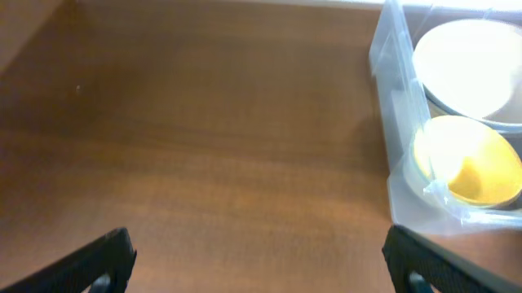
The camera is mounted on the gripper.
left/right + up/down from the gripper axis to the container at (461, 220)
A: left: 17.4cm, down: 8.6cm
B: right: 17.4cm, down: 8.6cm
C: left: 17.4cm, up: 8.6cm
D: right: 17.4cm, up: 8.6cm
B

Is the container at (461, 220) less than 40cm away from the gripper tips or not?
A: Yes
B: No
A

